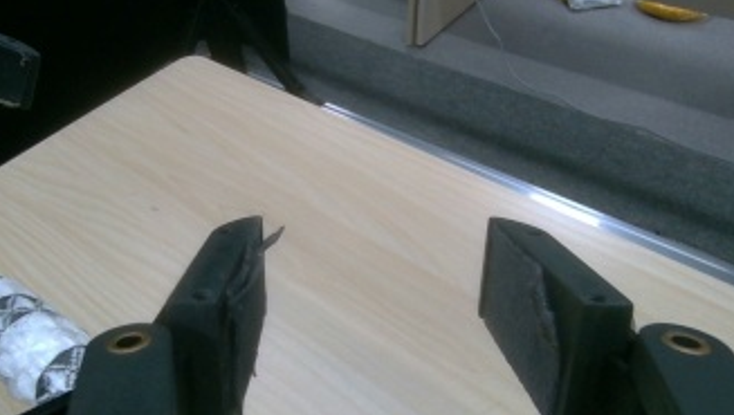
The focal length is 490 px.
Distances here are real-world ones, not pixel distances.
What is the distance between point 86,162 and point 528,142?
122.5 cm

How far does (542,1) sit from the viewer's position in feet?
6.45

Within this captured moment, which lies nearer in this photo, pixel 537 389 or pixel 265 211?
pixel 537 389

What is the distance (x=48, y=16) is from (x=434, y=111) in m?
1.05

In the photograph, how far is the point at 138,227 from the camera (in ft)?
1.39

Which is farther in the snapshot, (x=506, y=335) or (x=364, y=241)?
(x=364, y=241)

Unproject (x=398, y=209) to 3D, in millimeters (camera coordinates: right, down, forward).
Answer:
(27, 2, 434)

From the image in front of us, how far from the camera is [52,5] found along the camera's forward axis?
1044 mm

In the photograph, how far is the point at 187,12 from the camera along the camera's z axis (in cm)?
139.8

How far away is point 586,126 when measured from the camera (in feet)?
4.84

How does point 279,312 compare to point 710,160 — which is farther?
point 710,160

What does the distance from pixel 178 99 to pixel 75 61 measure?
2.630 ft

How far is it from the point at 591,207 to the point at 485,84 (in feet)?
1.82

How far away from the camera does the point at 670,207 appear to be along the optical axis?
127.5 centimetres

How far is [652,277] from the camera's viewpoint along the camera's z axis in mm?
387

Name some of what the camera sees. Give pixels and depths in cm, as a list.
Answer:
- cloth (23, 339): 13.8 cm

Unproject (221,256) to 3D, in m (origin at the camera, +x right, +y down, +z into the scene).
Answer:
(-0.022, 0.007, 0.071)

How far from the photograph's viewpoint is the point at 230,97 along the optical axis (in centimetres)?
55.0
